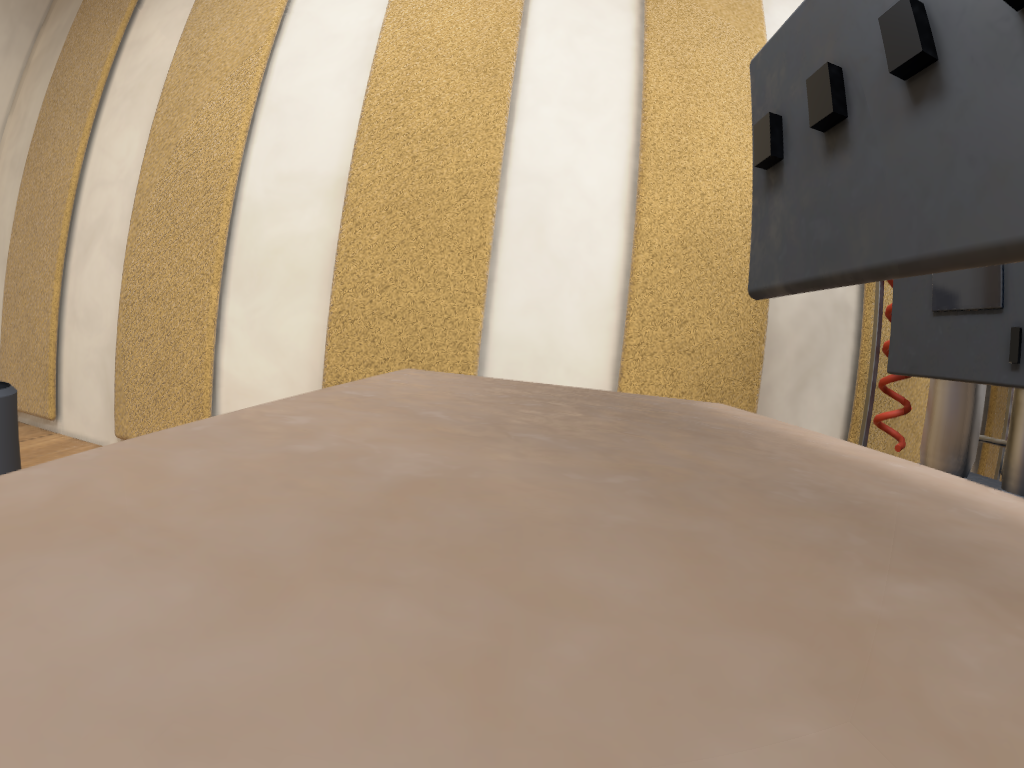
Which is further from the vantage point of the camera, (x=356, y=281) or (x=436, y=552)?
(x=356, y=281)

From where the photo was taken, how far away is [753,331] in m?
1.925

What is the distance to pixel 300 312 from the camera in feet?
6.521

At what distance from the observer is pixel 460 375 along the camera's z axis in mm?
844

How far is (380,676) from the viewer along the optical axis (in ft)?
0.257

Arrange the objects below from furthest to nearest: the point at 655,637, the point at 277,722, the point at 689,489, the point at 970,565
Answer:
the point at 689,489 > the point at 970,565 > the point at 655,637 > the point at 277,722

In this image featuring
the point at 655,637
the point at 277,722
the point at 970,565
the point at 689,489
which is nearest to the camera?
the point at 277,722

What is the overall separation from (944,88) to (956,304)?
1101mm

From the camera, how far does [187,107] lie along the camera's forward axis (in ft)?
5.993

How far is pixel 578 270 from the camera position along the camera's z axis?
6.492 feet

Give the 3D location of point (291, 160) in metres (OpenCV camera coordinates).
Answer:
(-0.985, -0.999, 1.932)

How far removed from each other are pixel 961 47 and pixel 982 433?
3052 millimetres

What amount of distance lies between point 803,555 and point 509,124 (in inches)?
83.66

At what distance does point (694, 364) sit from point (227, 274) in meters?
2.068

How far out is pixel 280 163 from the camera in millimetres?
1932

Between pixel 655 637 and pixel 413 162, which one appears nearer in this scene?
pixel 655 637

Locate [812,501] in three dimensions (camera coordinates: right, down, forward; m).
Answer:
(0.159, 0.062, 0.227)

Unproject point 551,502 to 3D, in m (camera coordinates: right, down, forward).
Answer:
(0.016, 0.048, 0.199)

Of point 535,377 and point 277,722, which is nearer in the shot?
point 277,722

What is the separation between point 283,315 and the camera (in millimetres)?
1988

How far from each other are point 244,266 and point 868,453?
2.278 m

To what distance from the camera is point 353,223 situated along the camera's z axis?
6.186 ft

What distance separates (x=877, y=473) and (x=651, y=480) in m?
0.220
